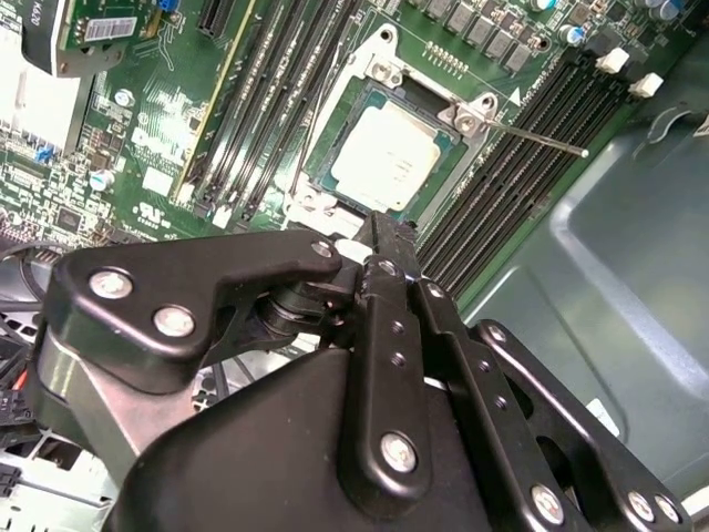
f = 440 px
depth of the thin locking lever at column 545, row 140 16.0 cm.
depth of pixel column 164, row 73 19.8 cm.
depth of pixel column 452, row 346 10.0 cm.
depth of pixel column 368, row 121 20.2 cm.
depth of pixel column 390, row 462 6.1 cm.
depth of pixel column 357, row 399 7.1 cm.
